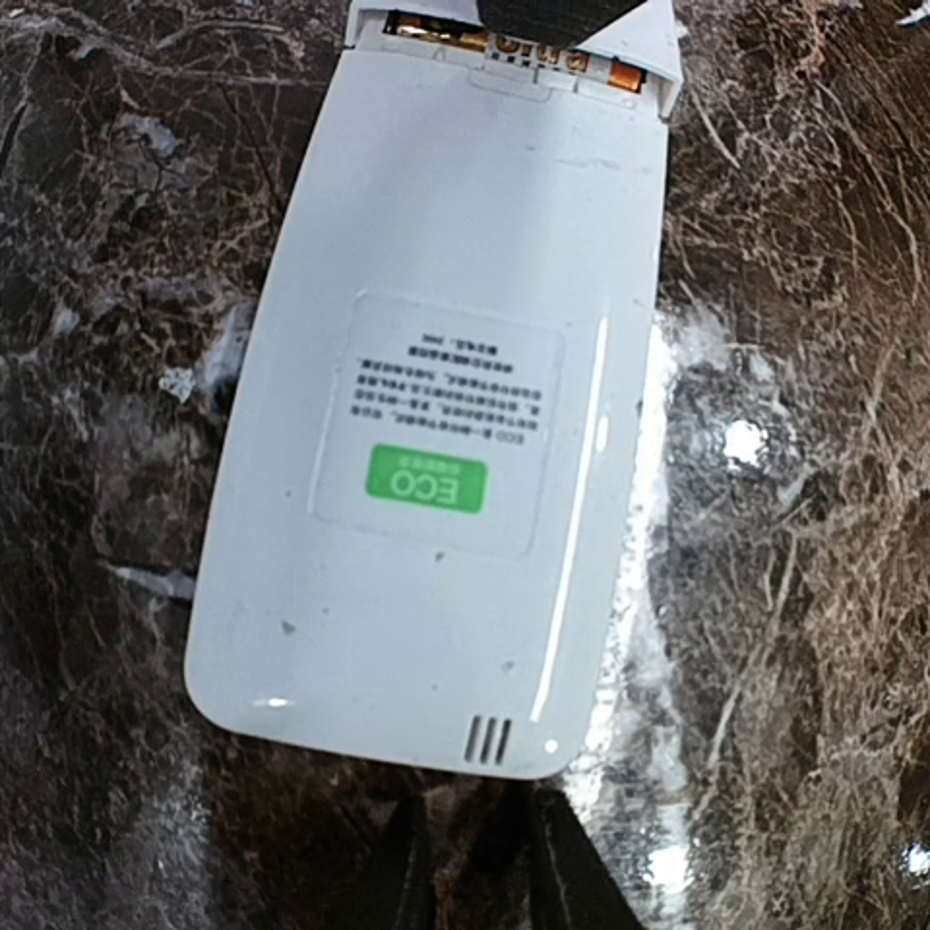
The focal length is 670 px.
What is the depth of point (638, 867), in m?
0.099
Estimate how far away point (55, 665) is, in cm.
9.0
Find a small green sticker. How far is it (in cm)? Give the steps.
Pixel: (409, 475)
Edge pixels: (369, 469), (485, 489)
Size in pixels = √((485 - 369)² + (489 - 469)²) = 118 px
Physical size ≈ 1.5 cm
Depth = focal length · physical size / size in pixels = 670 · 1.5 / 118 = 8.5 cm
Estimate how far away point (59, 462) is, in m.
0.094
